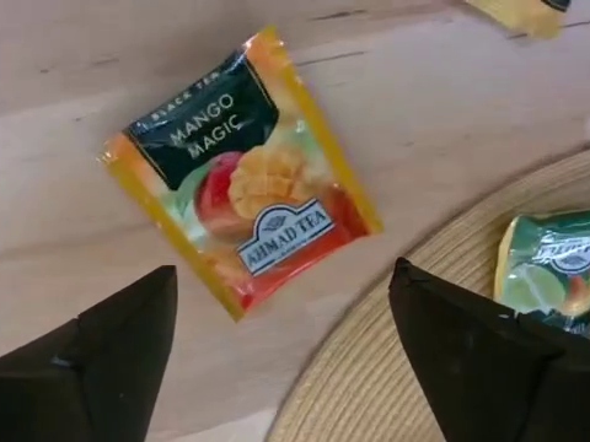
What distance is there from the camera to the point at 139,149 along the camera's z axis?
4.71 inches

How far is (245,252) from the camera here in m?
0.137

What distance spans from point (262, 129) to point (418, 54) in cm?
6.0

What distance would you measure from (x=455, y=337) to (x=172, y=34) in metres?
0.110

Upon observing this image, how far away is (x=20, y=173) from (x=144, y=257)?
46 mm

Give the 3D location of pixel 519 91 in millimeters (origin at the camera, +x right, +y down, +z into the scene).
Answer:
(82, -48, 154)

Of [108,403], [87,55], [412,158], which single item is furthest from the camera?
[412,158]

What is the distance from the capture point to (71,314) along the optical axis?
0.430 feet

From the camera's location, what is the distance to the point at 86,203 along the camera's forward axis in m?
0.122

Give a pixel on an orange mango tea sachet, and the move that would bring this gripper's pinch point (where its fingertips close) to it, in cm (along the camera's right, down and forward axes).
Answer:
(241, 170), offset (-1.7, -3.4, 1.9)

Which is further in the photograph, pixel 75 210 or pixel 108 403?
pixel 75 210

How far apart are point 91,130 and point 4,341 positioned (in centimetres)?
7.9

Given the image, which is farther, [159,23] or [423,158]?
[423,158]

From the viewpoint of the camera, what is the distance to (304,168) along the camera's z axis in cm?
13.3

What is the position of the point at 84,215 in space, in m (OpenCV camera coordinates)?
(-0.068, -0.002, 0.123)

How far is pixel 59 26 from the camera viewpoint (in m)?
0.107

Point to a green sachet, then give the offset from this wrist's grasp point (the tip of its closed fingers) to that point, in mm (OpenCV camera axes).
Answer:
(570, 259), offset (111, -2, 63)

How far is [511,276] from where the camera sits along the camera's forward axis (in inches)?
6.73

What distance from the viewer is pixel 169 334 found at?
95 millimetres
